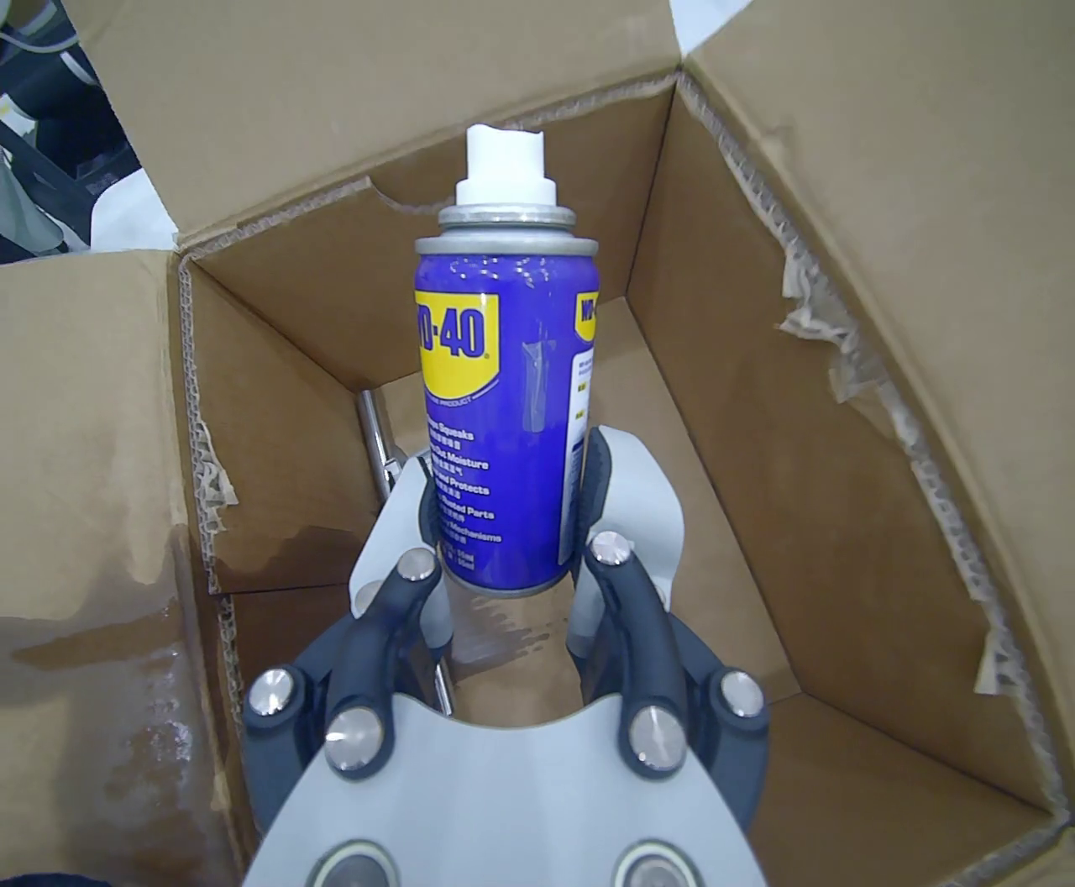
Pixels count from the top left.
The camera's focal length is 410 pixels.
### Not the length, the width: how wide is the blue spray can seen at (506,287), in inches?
Maybe 1.6 in.

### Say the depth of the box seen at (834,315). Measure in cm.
Approximately 12.8 cm.

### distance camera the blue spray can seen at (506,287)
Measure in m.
Roughly 0.079 m from the viewpoint.

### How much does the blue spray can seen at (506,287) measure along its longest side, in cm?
That's around 11.1 cm.

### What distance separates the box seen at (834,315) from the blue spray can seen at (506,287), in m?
Just about 0.117 m.

